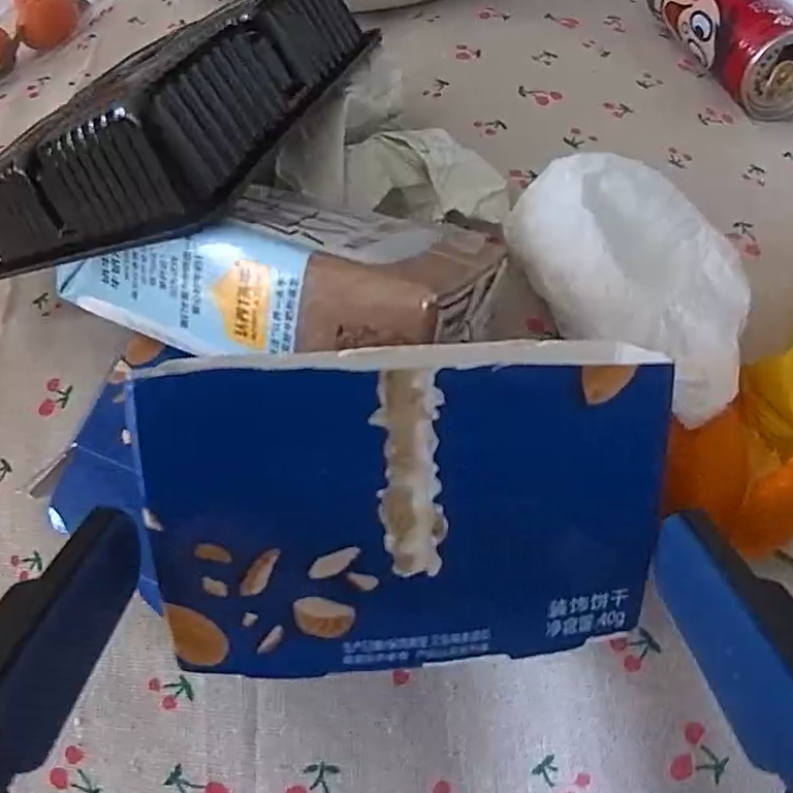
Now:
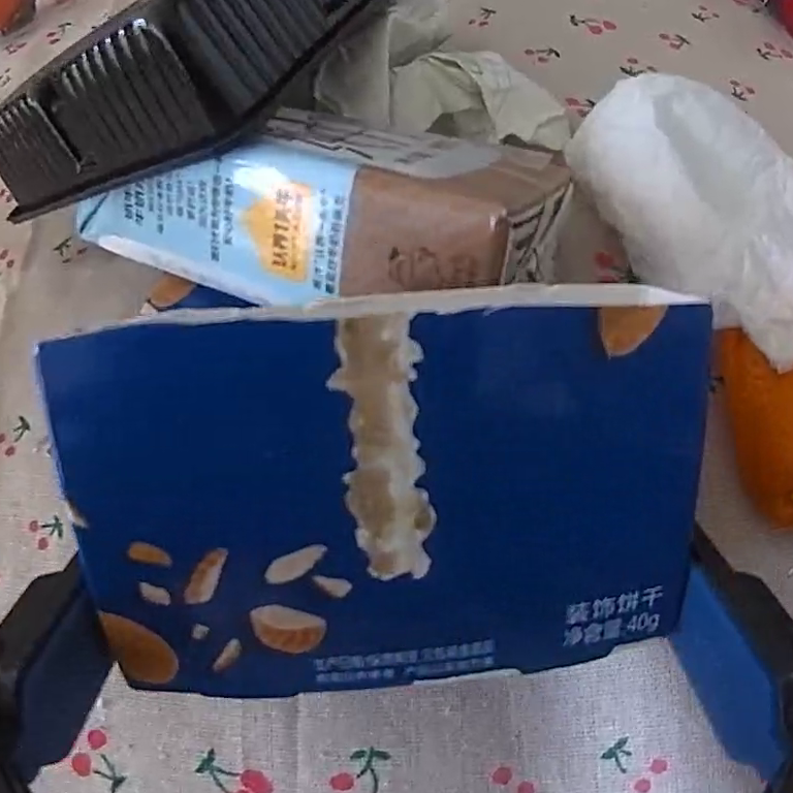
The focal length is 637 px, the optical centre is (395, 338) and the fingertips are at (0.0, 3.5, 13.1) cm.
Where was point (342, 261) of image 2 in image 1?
[296, 334]
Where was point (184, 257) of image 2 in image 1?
[155, 321]
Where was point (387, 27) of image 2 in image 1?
[344, 107]
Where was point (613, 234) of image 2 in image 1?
[542, 303]
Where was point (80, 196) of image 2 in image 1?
[60, 260]
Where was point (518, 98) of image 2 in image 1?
[462, 174]
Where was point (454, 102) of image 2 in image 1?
[403, 178]
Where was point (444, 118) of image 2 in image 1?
[393, 192]
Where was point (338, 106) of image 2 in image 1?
[296, 183]
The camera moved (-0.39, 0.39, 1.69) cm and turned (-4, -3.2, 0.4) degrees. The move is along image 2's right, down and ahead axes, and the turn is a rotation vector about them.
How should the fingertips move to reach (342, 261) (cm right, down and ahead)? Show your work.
Match in image 1: (296, 334)
Lens distortion: small
Without the rotation = (296, 334) rotated by (4, 3.2, -0.4) degrees = (332, 290)
Shift in y = 290 - 261 = 29 px
Pixels from centre = 290 - 338 = -48 px
Depth = (focal length * move down - pixels from centre * move ahead) / shift = (637 * 0.39 - (-48) * 1.69) / 29 = (248.43 - (-81.12)) / 29 = 329.55 / 29 = 11.4 cm
Right of the camera = (x - centre x) * depth / focal length = (342 - 395) * 11.4 / 637 = -0.9 cm
Down from the camera = (y - centre y) * depth / focal length = (261 - 338) * 11.4 / 637 = -1.4 cm
From the fingertips = (right, down, depth) - fingertips = (-0.9, -1.4, 11.4) - (0.0, 3.5, 13.1) = (-0.9, -4.9, -1.7) cm
Would the fingertips close on that exact spot? no
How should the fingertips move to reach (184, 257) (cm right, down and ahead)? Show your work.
Match in image 1: (155, 321)
Lens distortion: too large to triangulate
Depth ~ 13.7 cm
Right of the camera ~ -4.8 cm
Down from the camera ~ -1.8 cm
From the fingertips = (right, down, depth) - fingertips = (-4.8, -1.8, 13.7) - (0.0, 3.5, 13.1) = (-4.8, -5.3, 0.6) cm
Would the fingertips close on that exact spot? no
